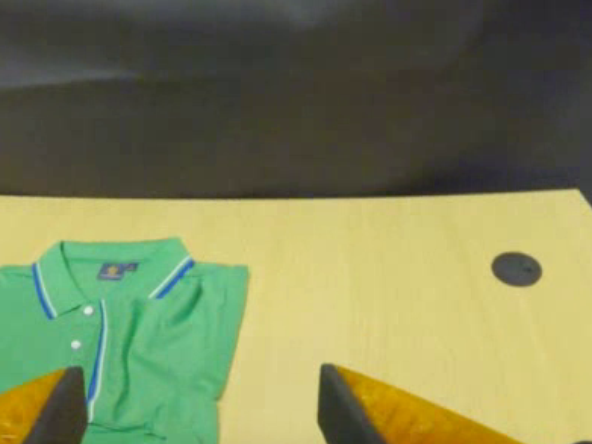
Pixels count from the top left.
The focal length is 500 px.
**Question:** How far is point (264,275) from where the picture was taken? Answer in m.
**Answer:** 0.489 m

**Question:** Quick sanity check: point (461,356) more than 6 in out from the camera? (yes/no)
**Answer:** Yes

